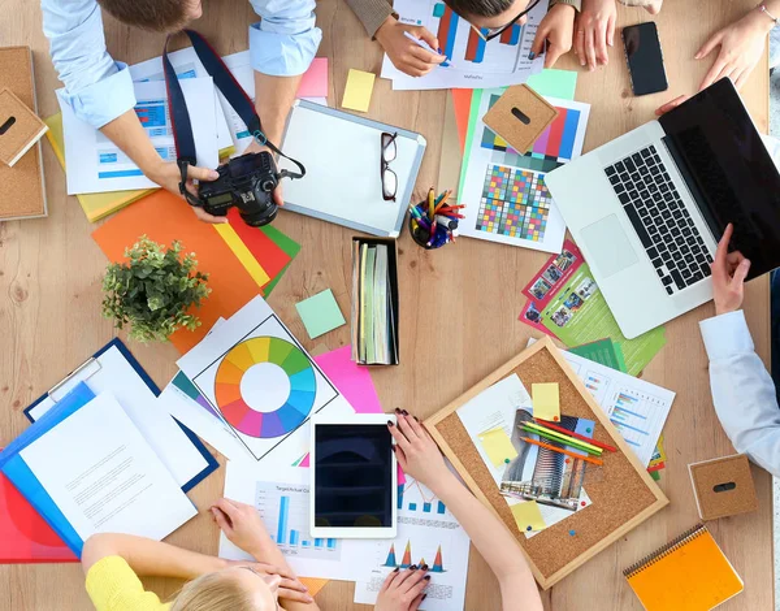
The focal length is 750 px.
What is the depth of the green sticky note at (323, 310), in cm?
154.0
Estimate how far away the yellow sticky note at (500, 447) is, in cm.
150.6
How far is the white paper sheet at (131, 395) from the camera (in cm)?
154.2
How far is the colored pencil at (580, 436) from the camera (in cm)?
149.3
